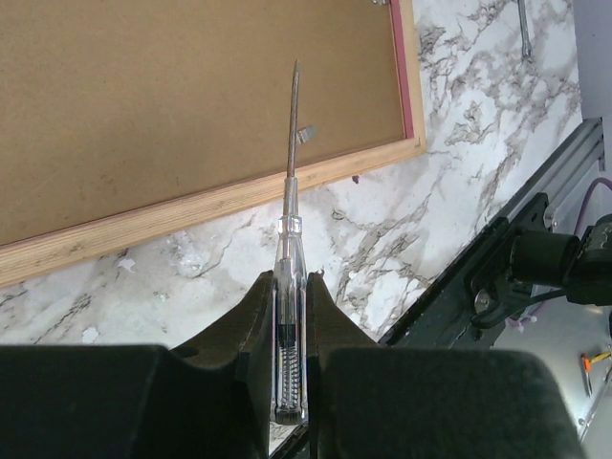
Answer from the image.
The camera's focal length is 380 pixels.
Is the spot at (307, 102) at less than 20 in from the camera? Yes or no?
Yes.
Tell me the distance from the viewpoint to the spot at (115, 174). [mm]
Approx. 181 mm.
